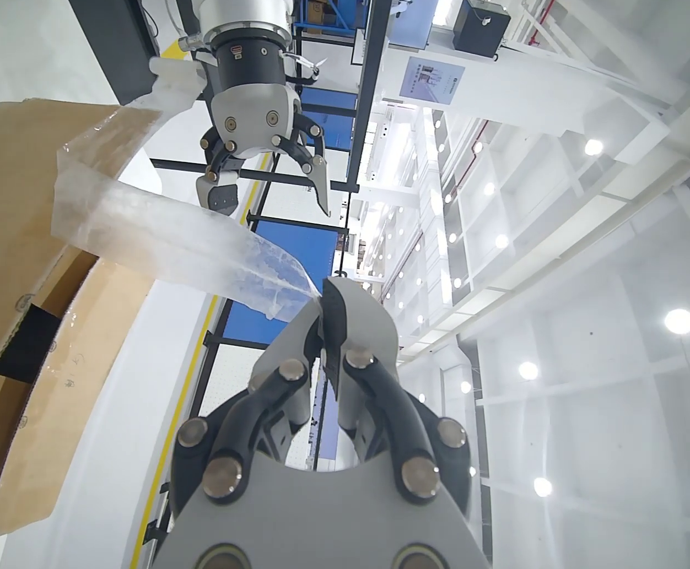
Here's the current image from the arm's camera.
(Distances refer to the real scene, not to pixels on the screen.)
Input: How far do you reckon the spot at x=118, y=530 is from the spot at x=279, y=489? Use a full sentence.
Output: The 3D distance between the spot at x=118, y=530 and the spot at x=279, y=489 comes to 2.246 metres.
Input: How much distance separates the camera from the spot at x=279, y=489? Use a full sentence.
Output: The depth at the spot at x=279, y=489 is 0.055 metres.
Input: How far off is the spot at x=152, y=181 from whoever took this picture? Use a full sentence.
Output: In camera coordinates, the spot at x=152, y=181 has a depth of 0.542 metres.
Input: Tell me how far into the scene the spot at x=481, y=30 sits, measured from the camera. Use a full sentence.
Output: The spot at x=481, y=30 is at a depth of 2.854 metres.
